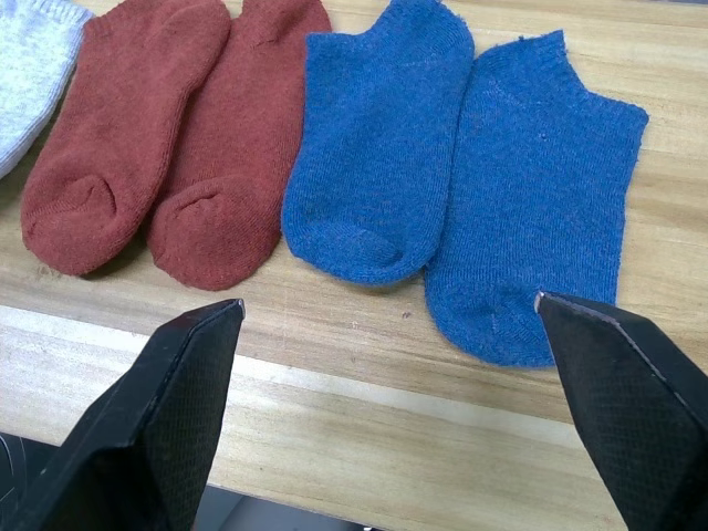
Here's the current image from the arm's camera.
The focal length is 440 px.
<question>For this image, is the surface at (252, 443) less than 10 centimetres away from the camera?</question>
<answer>no</answer>
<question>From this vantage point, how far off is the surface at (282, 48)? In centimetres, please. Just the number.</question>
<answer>22.9</answer>
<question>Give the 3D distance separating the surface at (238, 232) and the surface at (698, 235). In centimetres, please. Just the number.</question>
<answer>20.1</answer>
